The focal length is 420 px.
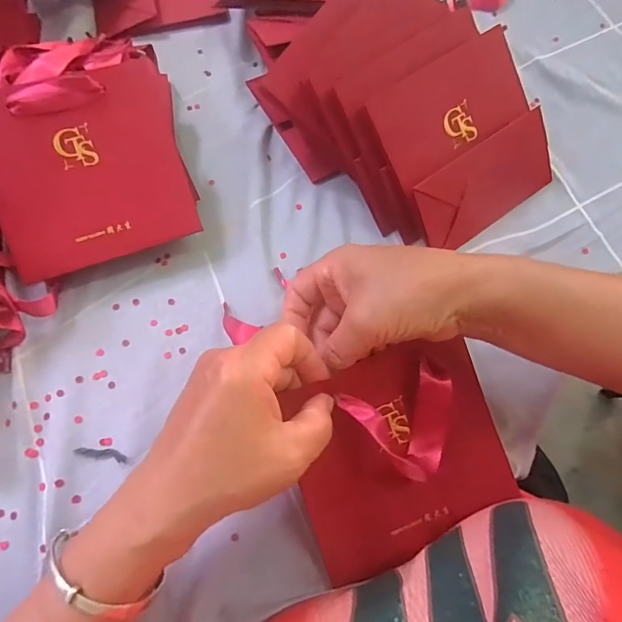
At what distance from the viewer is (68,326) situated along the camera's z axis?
332mm

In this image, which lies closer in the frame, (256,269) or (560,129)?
(256,269)

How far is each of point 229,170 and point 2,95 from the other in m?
0.171

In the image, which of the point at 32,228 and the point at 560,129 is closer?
the point at 32,228

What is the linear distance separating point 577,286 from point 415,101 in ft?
0.611

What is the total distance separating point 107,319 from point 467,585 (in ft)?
0.977

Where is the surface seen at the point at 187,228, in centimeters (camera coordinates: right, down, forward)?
(-9.8, -6.6, 33.4)

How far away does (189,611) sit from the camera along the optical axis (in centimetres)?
27.1

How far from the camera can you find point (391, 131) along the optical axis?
1.039 feet

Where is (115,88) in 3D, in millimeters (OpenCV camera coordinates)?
(-151, -172, 320)

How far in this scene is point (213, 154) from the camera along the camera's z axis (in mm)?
388

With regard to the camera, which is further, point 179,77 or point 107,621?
point 179,77

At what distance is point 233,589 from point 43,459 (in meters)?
0.159

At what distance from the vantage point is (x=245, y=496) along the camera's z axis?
0.197m

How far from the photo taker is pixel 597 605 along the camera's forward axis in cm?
19.5

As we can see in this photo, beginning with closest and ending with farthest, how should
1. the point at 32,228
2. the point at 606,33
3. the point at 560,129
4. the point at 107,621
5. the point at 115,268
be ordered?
the point at 107,621 < the point at 32,228 < the point at 115,268 < the point at 560,129 < the point at 606,33

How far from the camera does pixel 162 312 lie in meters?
0.338

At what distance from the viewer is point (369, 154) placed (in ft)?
1.071

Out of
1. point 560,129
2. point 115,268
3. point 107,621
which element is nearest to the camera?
point 107,621

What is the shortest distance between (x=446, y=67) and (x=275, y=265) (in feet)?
0.681

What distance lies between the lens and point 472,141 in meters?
0.343

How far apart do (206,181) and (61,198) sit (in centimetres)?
11.7

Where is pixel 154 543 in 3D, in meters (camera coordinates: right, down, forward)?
(-0.069, 0.102, 0.190)
